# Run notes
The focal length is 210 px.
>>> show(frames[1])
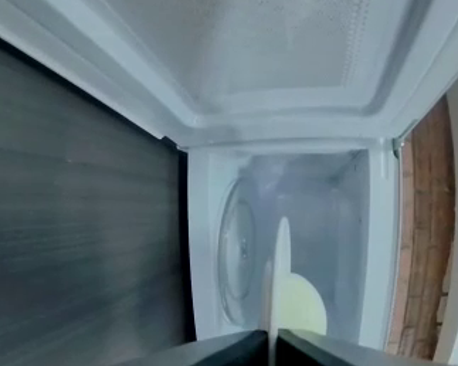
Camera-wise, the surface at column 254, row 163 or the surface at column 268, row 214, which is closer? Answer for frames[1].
the surface at column 254, row 163
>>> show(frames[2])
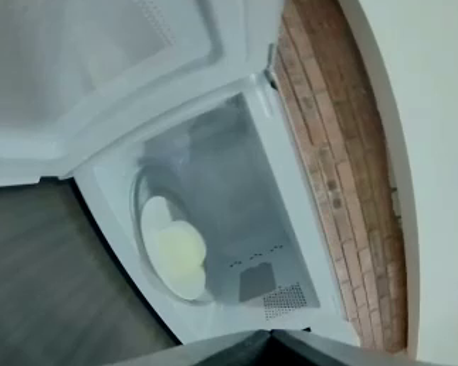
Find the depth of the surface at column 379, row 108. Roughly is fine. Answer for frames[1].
about 14 cm
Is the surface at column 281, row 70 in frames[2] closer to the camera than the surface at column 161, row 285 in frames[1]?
no
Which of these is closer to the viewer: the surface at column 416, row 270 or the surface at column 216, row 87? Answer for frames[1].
the surface at column 216, row 87
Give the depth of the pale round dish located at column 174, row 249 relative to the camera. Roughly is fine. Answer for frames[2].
about 31 cm
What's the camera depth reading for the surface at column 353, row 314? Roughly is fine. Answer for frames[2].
about 76 cm
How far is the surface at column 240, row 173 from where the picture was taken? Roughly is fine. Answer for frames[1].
about 34 cm
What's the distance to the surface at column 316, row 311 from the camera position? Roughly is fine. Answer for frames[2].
about 24 cm
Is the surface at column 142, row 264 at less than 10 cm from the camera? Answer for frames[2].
no
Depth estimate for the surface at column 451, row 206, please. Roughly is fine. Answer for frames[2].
about 53 cm
